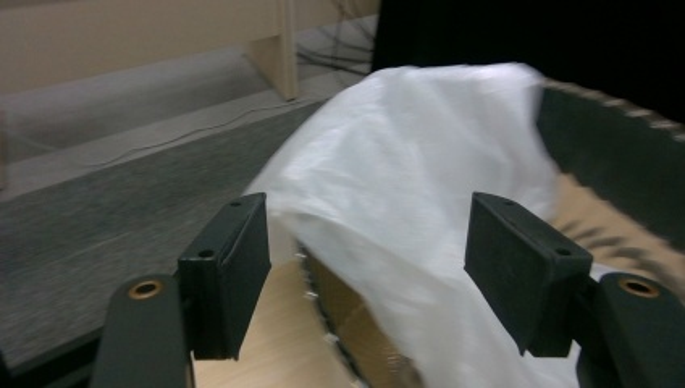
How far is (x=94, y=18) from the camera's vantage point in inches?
42.28

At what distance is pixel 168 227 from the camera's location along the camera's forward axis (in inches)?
45.96

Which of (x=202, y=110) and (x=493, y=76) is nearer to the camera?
(x=493, y=76)

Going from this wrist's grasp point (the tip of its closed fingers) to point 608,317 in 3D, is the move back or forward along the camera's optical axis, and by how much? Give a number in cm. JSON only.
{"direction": "back", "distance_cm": 5.3}

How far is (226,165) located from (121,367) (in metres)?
1.396

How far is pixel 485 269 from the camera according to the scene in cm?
9.5

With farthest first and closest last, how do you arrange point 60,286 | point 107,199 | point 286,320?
point 107,199
point 60,286
point 286,320

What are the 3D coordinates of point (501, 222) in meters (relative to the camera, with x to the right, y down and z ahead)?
(0.040, 0.007, 0.087)

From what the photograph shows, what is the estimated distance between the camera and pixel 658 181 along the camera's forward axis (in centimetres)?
18.6

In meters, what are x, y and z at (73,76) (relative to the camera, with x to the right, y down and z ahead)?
(-0.883, -0.386, 1.147)

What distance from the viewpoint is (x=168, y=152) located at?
55.37 inches

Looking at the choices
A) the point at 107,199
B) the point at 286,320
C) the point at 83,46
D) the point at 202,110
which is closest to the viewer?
the point at 286,320

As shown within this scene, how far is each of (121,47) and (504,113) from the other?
1.349 meters

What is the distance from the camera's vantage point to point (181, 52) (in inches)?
50.64

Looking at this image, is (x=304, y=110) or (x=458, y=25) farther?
(x=304, y=110)

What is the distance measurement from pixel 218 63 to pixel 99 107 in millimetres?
621

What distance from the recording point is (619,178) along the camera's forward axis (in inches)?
7.83

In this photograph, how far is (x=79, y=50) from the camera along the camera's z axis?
1.111 metres

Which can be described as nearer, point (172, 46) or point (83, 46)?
point (83, 46)

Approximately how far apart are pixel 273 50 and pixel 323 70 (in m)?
0.379

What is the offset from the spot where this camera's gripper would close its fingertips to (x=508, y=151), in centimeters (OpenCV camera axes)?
(8.9, -3.2, 9.5)

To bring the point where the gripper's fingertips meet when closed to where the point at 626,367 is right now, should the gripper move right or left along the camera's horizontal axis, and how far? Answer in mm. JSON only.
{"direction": "right", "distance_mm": 31}

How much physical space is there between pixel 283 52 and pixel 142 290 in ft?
5.178

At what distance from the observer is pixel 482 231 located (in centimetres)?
9.6

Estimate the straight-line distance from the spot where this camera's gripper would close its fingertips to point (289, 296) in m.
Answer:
0.288

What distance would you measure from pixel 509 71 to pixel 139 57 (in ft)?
4.457

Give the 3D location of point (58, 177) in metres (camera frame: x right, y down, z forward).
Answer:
(-1.041, -0.061, 1.283)
